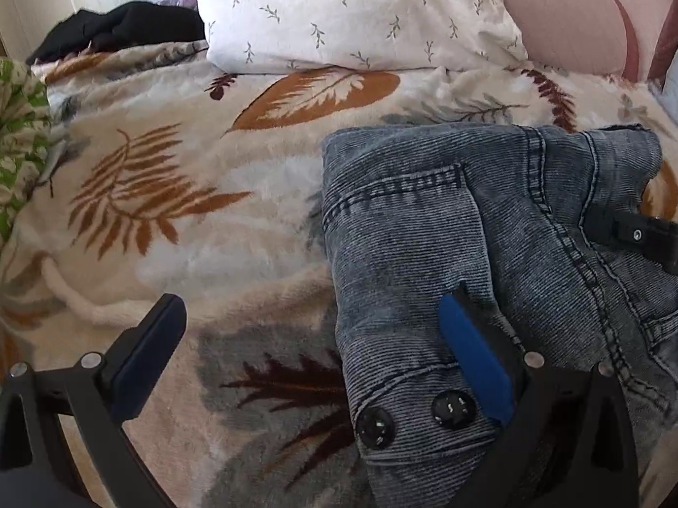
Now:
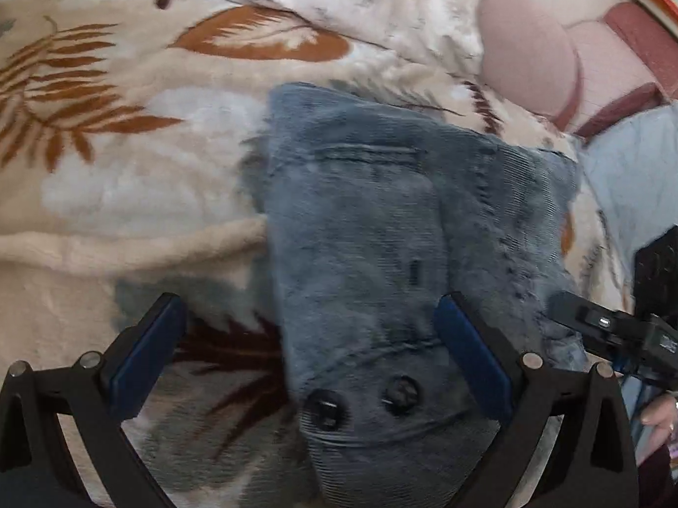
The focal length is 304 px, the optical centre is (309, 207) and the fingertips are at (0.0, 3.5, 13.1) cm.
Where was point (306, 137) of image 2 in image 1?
[346, 181]
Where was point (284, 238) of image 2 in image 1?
[337, 279]
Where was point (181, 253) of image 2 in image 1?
[253, 303]
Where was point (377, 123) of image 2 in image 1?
[413, 150]
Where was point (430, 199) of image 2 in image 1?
[474, 215]
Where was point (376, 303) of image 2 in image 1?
[422, 326]
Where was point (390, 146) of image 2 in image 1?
[429, 168]
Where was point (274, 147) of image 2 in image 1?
[324, 197]
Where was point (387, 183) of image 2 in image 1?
[429, 208]
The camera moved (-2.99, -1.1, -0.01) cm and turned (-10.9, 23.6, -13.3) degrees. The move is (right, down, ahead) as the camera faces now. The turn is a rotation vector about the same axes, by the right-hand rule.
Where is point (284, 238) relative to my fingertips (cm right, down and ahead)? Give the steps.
Match in image 1: (337, 279)
Lens distortion: small
With the camera's turn undone = (337, 279) rotated by (10.9, -23.6, 13.3) degrees = (199, 212)
Shift in x = 199 - 284 = -85 px
Pixels from centre = 199 - 309 = -110 px
Depth = (focal length · move right - pixels from centre · move ahead) / shift = (304 · (-2.99) - (-110) · (-0.01)) / (-85) = (-908.96 - 1.1) / (-85) = -910.06 / (-85) = 10.7 cm
Right of the camera = (x - centre x) · depth / focal length = (284 - 309) · 10.7 / 304 = -0.9 cm
Down from the camera = (y - centre y) · depth / focal length = (238 - 207) · 10.7 / 304 = 1.1 cm
Offset = (right, down, depth) - fingertips = (-0.9, 1.1, 10.7) - (0.0, 3.5, 13.1) = (-0.9, -2.4, -2.4) cm
Would the fingertips close on that exact spot? no
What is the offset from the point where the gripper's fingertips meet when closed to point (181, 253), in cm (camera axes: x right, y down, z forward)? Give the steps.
Match in image 1: (253, 303)
Lens distortion: small
With the camera's turn undone = (253, 303) rotated by (10.9, -23.6, 13.3) degrees = (92, 221)
Shift in x = 92 - 181 = -89 px
Pixels from centre = 92 - 309 = -217 px
Depth = (focal length · move right - pixels from centre · move ahead) / shift = (304 · (-2.99) - (-217) · (-0.01)) / (-89) = (-908.96 - 2.17) / (-89) = -911.13 / (-89) = 10.2 cm
Right of the camera ≈ -4.6 cm
Down from the camera ≈ 1.7 cm
Offset = (right, down, depth) - fingertips = (-4.6, 1.7, 10.2) - (0.0, 3.5, 13.1) = (-4.6, -1.8, -2.9) cm
Would the fingertips close on that exact spot? no
